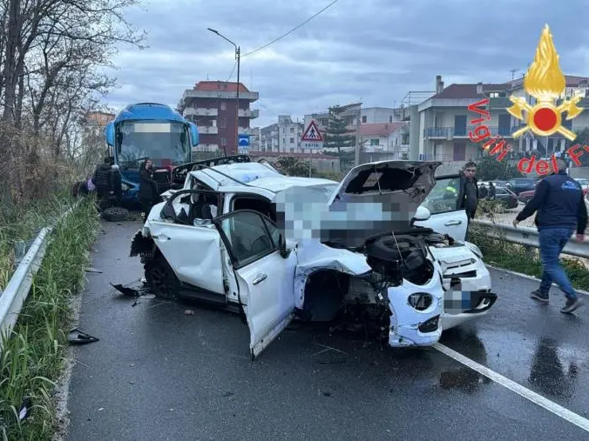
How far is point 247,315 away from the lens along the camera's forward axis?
4.63m

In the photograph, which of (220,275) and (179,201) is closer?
(220,275)

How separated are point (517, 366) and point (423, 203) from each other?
443 centimetres

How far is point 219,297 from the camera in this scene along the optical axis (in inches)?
249

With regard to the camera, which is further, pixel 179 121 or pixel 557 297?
pixel 179 121

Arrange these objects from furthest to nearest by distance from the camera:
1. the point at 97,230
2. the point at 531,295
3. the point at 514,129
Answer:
the point at 514,129
the point at 97,230
the point at 531,295

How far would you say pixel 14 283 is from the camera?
4.69m

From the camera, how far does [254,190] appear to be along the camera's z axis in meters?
6.53

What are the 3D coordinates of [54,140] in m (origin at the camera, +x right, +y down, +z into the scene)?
(-6.06, -2.02, 13.88)

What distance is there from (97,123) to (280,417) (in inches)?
997

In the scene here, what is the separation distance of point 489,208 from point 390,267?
5791 mm

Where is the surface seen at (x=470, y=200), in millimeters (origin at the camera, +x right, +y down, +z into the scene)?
(2849, -324, 9184)

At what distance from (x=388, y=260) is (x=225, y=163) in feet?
18.1

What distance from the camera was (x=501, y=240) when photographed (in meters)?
9.99

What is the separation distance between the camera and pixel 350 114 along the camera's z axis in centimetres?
7419

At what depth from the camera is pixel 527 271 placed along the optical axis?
29.5 ft

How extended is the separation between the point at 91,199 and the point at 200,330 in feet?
31.6

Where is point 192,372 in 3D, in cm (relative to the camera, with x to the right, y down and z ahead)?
(-89, 134, 488)

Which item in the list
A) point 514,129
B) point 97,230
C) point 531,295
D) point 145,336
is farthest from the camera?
point 514,129

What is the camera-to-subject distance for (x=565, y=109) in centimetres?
2081

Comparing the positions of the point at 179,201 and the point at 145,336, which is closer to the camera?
the point at 145,336

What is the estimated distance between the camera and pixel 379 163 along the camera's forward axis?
608 cm

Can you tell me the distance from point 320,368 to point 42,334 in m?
2.61
